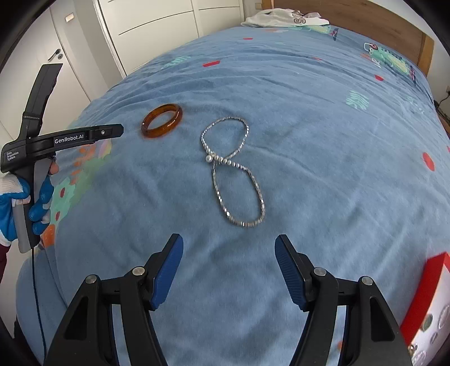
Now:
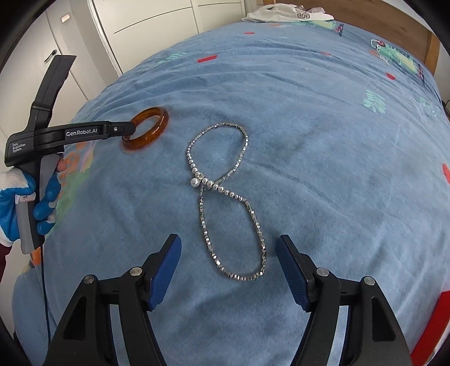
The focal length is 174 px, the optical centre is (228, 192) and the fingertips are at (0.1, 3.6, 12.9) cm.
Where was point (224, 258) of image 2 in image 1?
[232, 210]
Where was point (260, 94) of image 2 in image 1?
[257, 94]
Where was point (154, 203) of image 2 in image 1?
[175, 175]
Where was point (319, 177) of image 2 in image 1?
[303, 155]
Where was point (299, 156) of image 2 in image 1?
[288, 141]
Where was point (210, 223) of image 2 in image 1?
[221, 186]
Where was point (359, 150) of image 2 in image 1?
[338, 137]
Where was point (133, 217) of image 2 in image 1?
[156, 188]
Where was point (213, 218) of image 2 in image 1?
[223, 183]
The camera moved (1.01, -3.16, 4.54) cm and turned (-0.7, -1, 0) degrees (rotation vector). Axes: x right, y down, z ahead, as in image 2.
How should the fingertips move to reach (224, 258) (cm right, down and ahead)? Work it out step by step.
Same point in image 1: (232, 210)
Lens distortion: small
Without the rotation = (232, 210) rotated by (0.7, 1, 0) degrees = (235, 208)
Disparity in y = 208 - 258 = -50 px
Pixels from centre = 208 - 192 = 16 px
Depth = (focal length * move down - pixels from centre * move ahead) / disparity = (174 * (-3.16) - 16 * 4.54) / (-50) = (-549.84 - 72.64) / (-50) = -622.48 / (-50) = 12.4 cm
Right of the camera ~ -0.4 cm
Down from the camera ~ 5.0 cm
Offset = (right, down, depth) - fingertips = (-0.4, 5.0, 12.4) - (0.1, 3.6, 12.9) = (-0.5, 1.4, -0.5) cm
Between the fingers? maybe
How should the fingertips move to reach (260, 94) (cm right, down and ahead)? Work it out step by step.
Same point in image 1: (257, 94)
Lens distortion: too large to triangulate
Estimated depth ~ 19.9 cm
Right of the camera ~ 4.2 cm
Down from the camera ~ -12.8 cm
Offset = (right, down, depth) - fingertips = (4.2, -12.8, 19.9) - (0.1, 3.6, 12.9) = (4.1, -16.4, 7.0) cm
Between the fingers? no
